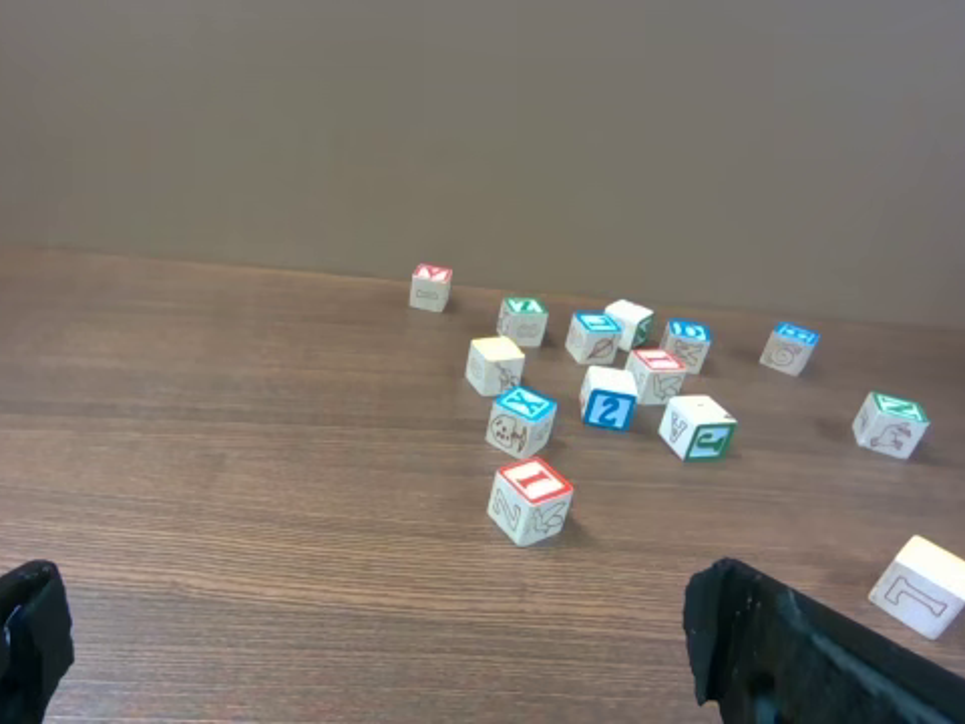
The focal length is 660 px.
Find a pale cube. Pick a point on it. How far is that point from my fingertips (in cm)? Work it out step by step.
Where the fingertips would meet: pixel (382, 595), depth ≈ 9.5 cm
Pale cube: pixel (931, 582), depth ≈ 30.5 cm
Forward = object depth - fingertip depth = 30.5 - 9.5 = 21.0 cm
Right of the fingertips ≈ 25.8 cm
Down from the fingertips ≈ 6.9 cm
Total distance = √(forward² + right² + down²) = √(21.0² + 25.8² + 6.9²) = 34.0 cm
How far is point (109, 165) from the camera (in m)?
0.577
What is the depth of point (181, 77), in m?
0.539
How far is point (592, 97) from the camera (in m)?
0.542
